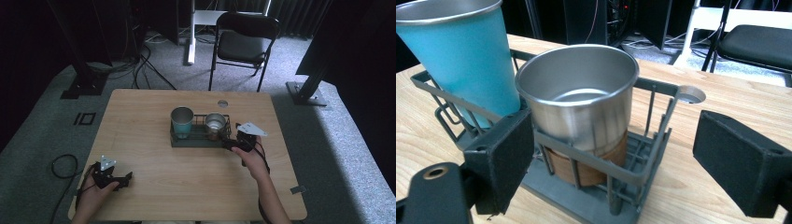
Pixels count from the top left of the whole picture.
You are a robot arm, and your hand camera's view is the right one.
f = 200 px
Find the distance between the point at (661, 88) and the camera. Reply in plain English.
Answer:
I'd say 6.4 inches.
Range to the point at (453, 117)? Reply in plain English.
Answer:
11.9 inches, roughly.
How far off is the point at (693, 64) from whoever took this picture? Reply in plain English.
Answer:
62.8 inches, roughly.
The point at (477, 89) is how far from the camera? Reply in plain English.
Answer:
That's 7.0 inches.
